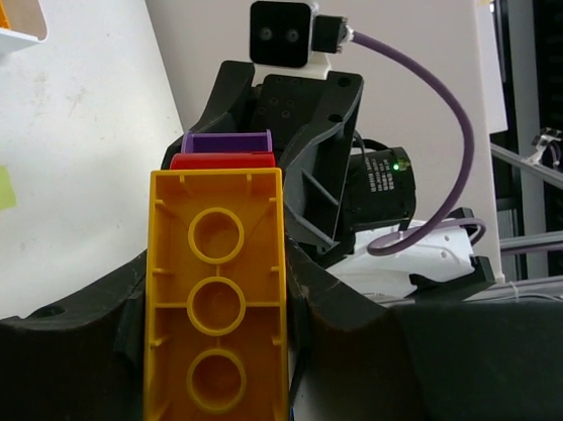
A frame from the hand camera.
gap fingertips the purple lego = 0.037m
